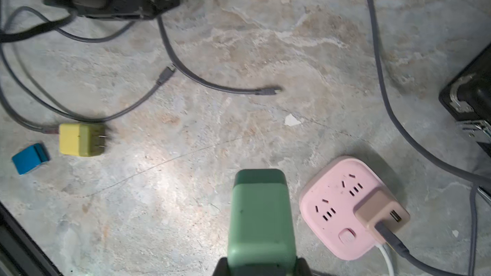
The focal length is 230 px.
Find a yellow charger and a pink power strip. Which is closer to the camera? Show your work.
Yellow charger: at (81, 136), depth ≈ 30.1 cm
Pink power strip: at (343, 185), depth ≈ 27.3 cm
Depths: 27.3 < 30.1
Answer: pink power strip
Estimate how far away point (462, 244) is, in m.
0.292
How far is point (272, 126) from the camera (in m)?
0.305
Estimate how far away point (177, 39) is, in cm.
31.1
